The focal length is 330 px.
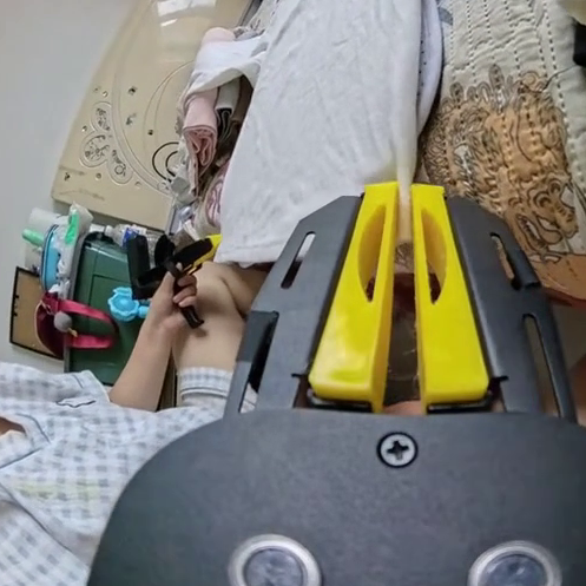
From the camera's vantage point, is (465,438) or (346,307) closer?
(465,438)

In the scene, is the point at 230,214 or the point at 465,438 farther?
the point at 230,214

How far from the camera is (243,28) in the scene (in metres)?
1.050

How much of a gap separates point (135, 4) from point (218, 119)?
4.676 ft

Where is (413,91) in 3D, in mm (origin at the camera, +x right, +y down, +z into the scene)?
(66, -117, 159)

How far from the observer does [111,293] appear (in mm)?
1222

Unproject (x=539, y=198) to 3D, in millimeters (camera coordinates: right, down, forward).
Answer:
(116, -40, 122)

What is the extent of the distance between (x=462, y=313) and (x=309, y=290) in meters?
0.037

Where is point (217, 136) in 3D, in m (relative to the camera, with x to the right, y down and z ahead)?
(-0.211, -0.377, 0.788)

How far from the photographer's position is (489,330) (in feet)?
0.209

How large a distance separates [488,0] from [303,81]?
258 millimetres

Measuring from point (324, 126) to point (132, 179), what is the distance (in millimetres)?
1440

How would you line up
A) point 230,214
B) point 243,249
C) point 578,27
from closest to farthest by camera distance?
point 578,27 < point 243,249 < point 230,214

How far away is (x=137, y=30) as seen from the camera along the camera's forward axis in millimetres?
1347

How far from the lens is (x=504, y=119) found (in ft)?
0.417

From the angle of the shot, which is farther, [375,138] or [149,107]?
[149,107]

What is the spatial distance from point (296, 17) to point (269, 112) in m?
0.200

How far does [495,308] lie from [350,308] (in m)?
0.034

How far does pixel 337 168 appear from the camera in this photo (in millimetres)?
233

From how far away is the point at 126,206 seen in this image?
1.446m

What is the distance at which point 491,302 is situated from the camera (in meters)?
0.068

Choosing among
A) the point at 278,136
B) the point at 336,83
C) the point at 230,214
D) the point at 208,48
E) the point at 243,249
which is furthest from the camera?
the point at 208,48

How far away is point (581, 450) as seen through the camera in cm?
4.0
